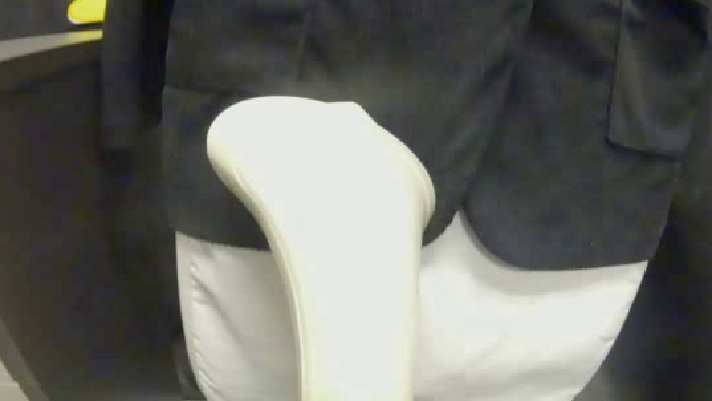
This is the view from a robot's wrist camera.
What's the extra depth of point (440, 264) beyond the shirt at (414, 17)?
Answer: 5.4 centimeters more distance.
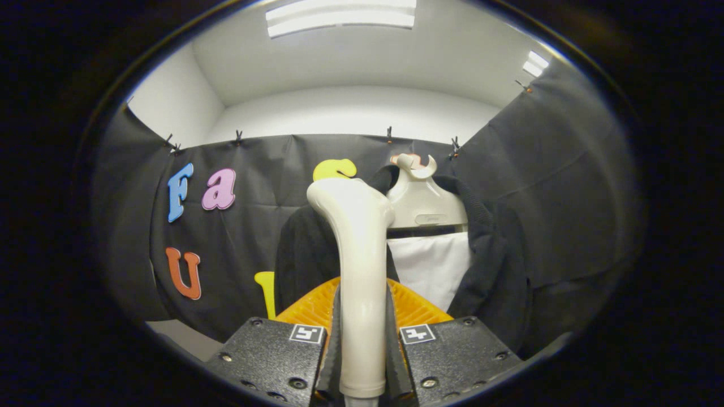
What's the extra depth of point (487, 149) beyond the white panel at (432, 265)?
Answer: 40.0 centimeters more distance.
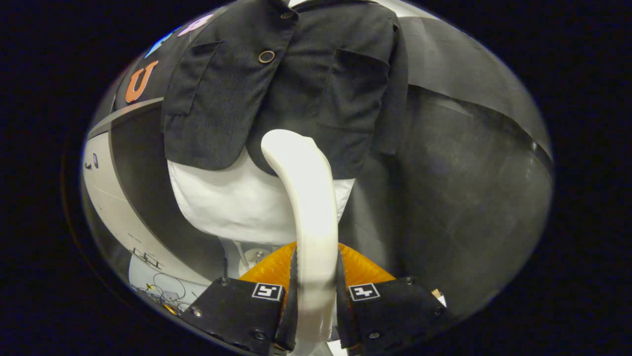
What's the extra depth of point (424, 165) beyond point (316, 269)?
Answer: 23.3 centimeters more distance.
